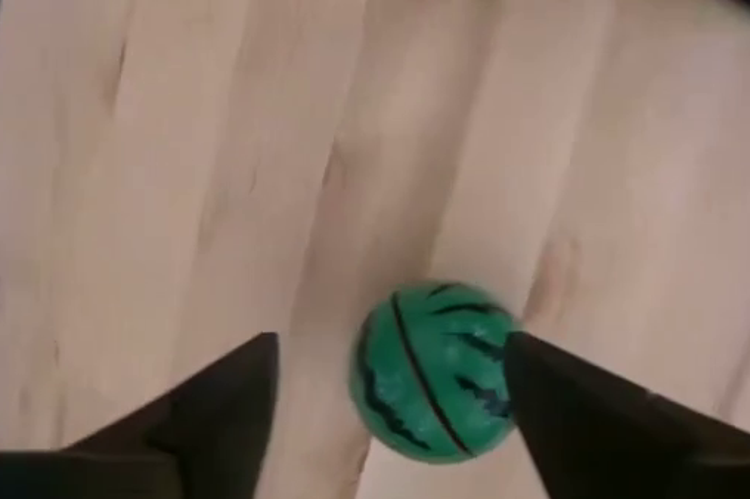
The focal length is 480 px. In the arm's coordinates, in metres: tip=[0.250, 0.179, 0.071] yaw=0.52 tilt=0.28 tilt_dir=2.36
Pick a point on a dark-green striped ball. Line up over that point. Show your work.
Dark-green striped ball: at (434, 368)
Going straight down, the gripper lands at: (396, 316)
Offset right in the image ≈ 0.011 m
Offset up in the image ≈ -0.013 m
Image right, in the arm's axes = (cos(yaw), sin(yaw)) = (cos(0.52), sin(0.52)) = (0.868, 0.497)
Image up, in the arm's axes = (-sin(yaw), cos(yaw)) = (-0.497, 0.868)
Move = offset right * image right + offset up * image up = 0.011 * (0.868, 0.497) + (-0.013) * (-0.497, 0.868) = (0.016, -0.006) m
New position = tip + move = (0.250, 0.179) + (0.016, -0.006) = (0.266, 0.173) m
Length of the move = sqrt(0.016^2 + (-0.006)^2) = 0.017 m
Already lined up (within 0.02 m)? 0.017 < 0.02, so yes
